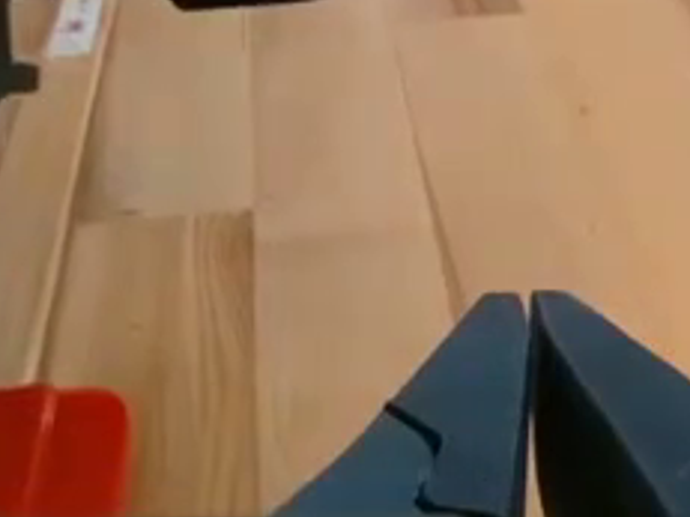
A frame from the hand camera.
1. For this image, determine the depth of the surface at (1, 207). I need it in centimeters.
25.3
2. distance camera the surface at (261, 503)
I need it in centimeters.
19.1
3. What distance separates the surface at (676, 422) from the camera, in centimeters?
7.1
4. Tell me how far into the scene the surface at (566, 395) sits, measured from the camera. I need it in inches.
3.3
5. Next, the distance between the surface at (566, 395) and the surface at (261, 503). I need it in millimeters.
119
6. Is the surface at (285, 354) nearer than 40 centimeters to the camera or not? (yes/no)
Yes.
